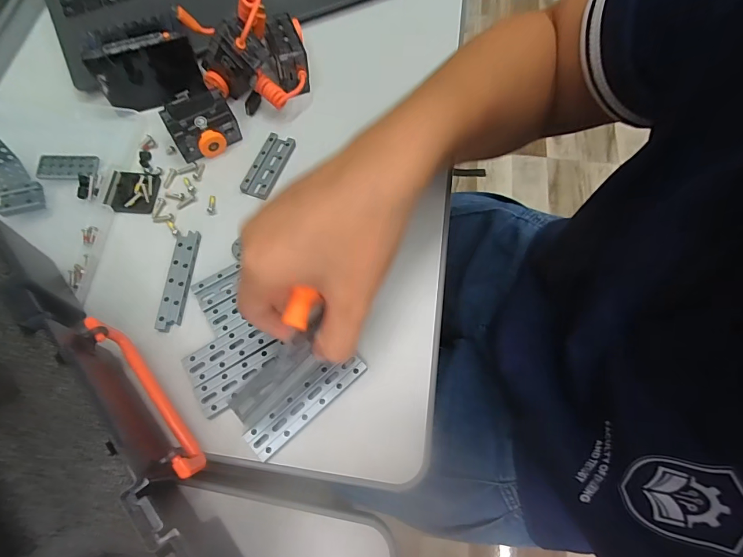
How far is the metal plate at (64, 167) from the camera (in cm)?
33.1
